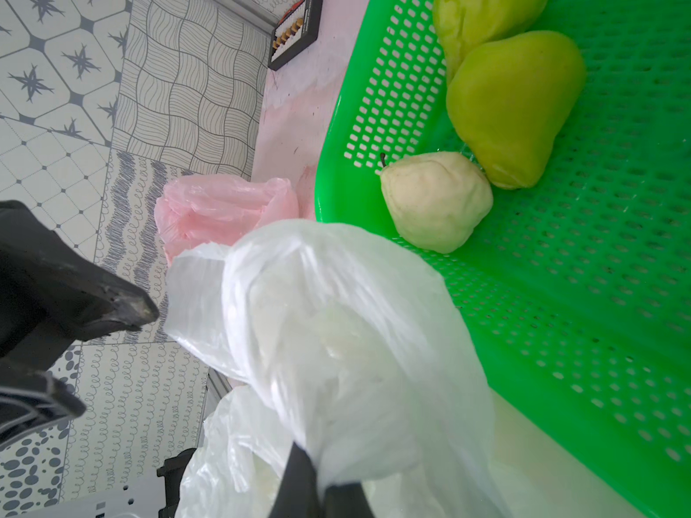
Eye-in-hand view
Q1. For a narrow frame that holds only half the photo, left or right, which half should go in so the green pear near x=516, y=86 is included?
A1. right

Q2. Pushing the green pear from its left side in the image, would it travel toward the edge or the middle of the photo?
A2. the edge

